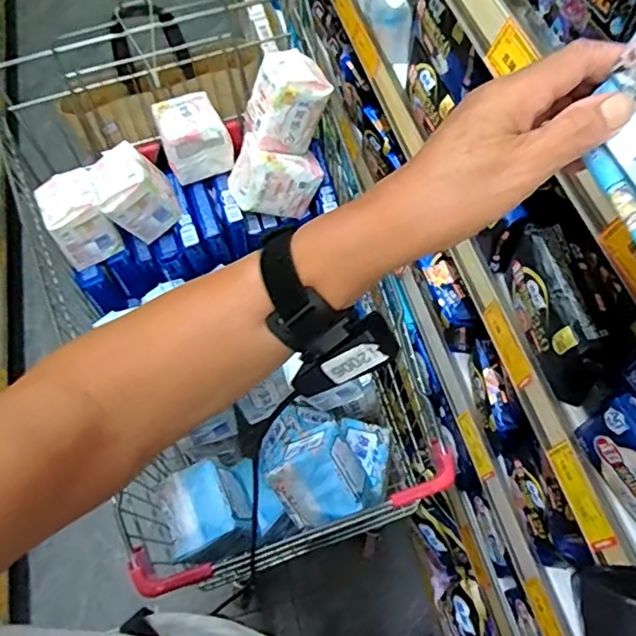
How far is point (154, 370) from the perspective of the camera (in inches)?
13.34

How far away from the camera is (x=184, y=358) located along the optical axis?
0.335 m

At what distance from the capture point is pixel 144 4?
0.853 meters

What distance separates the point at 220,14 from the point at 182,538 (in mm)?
790

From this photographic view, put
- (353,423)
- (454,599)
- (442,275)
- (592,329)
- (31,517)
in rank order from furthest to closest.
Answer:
1. (454,599)
2. (353,423)
3. (442,275)
4. (592,329)
5. (31,517)

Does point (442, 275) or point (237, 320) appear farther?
point (442, 275)

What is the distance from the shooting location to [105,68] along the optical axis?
0.911 m

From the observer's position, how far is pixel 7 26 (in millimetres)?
2162

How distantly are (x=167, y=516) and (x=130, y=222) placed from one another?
443 mm

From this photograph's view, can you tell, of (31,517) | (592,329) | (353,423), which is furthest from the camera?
(353,423)

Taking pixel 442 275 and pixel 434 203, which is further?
pixel 442 275

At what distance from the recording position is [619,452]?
18.84 inches

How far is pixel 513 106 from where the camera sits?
27.7 cm

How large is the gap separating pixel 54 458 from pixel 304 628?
113.0cm

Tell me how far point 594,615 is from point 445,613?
888 millimetres

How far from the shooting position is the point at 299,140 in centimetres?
90.0

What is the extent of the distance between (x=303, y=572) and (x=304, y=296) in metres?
1.138

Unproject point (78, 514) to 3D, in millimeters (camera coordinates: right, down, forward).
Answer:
(-145, 118, 347)

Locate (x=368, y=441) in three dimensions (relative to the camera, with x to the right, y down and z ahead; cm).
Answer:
(8.0, 19.3, 89.9)

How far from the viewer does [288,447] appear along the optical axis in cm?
83.5

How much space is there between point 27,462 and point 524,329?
0.461 meters

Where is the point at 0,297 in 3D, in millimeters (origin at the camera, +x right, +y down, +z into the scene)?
(-830, -53, 1502)

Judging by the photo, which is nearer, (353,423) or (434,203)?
(434,203)
